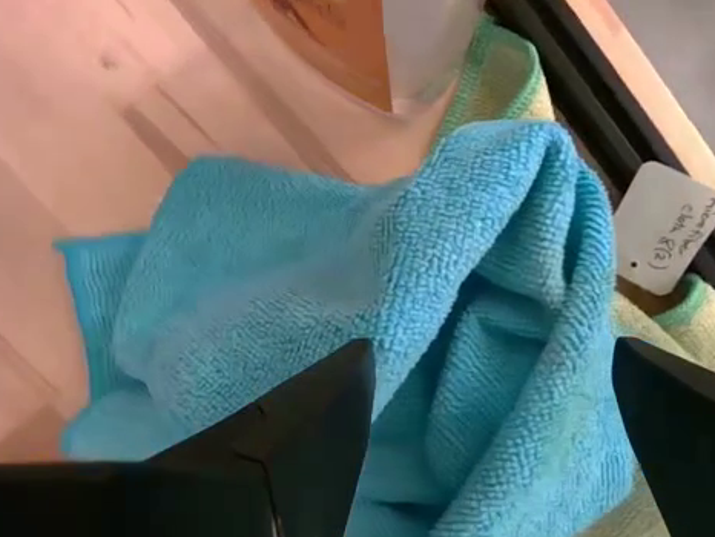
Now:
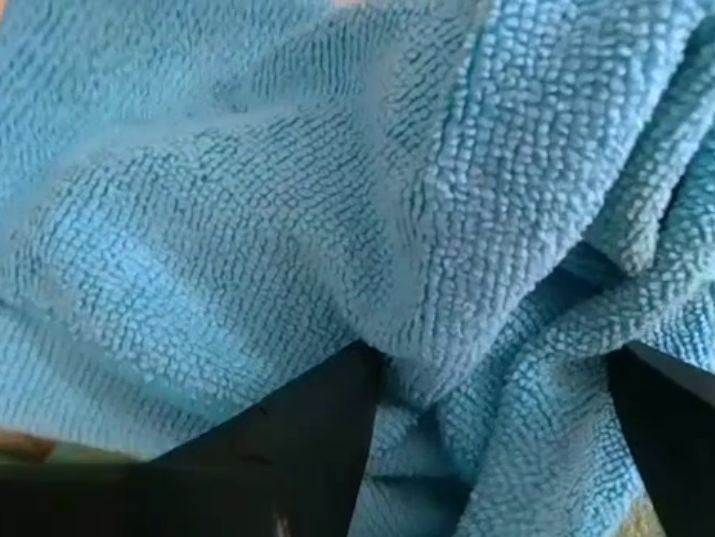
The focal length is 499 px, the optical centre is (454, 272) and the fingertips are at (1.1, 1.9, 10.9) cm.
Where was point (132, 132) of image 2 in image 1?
[229, 277]
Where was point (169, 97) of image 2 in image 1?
[254, 253]
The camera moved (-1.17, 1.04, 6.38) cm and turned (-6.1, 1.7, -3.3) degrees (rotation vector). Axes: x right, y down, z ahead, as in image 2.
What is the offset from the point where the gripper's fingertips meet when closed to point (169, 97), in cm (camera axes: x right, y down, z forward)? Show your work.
In image 1: (254, 253)
Lens distortion: small
Without the rotation = (254, 253) rotated by (6.1, -1.7, 3.3) degrees = (237, 187)
Shift in y = 187 − 97 = 90 px
Pixels from centre = 187 − 272 = -85 px
Depth = (focal length × move down − pixels from centre × move ahead) ÷ shift = (499 × 1.04 − (-85) × 6.38) ÷ 90 = (518.96 − (-542.3)) ÷ 90 = 1061.26 ÷ 90 = 11.8 cm
Right of the camera = (x − centre x) × depth ÷ focal length = (169 − 454) × 11.8 ÷ 499 = -6.7 cm
Down from the camera = (y − centre y) × depth ÷ focal length = (97 − 272) × 11.8 ÷ 499 = -4.1 cm
From the fingertips = (right, down, depth) − fingertips = (-6.7, -4.1, 11.8) − (1.1, 1.9, 10.9) = (-7.8, -6.0, 0.9) cm
Would the fingertips close on that exact spot? no
